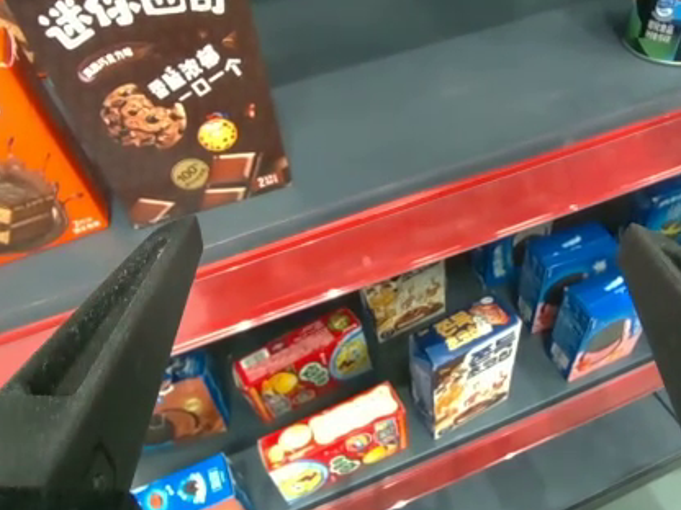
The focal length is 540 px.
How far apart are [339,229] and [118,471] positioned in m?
0.19

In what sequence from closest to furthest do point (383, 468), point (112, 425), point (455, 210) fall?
1. point (112, 425)
2. point (455, 210)
3. point (383, 468)

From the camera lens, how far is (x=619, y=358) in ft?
2.01

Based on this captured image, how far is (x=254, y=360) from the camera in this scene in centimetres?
57.7

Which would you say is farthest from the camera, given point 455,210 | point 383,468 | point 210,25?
point 383,468

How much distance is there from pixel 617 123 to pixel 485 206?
100 mm

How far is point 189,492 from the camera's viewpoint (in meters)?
0.51

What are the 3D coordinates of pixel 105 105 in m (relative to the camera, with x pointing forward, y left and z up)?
(0.229, 0.096, 0.062)

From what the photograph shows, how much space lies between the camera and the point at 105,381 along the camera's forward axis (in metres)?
0.08

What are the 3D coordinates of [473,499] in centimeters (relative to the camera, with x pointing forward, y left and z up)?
(86.6, -21.9, -40.0)

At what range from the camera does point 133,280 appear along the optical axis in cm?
10.4

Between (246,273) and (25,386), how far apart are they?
0.18m

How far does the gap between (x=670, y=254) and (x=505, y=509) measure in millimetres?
874

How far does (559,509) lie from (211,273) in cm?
80.5

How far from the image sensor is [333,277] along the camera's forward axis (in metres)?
0.28

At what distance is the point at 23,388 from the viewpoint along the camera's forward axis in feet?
0.26

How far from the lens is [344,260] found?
0.28m

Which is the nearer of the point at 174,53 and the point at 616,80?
the point at 174,53

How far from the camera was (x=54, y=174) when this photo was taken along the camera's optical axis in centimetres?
25.2

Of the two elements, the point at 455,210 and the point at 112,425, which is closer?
the point at 112,425

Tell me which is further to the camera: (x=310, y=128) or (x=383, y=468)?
(x=383, y=468)

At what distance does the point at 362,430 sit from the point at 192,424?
0.627 feet

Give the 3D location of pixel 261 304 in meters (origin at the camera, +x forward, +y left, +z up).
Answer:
(0.272, 0.039, -0.025)
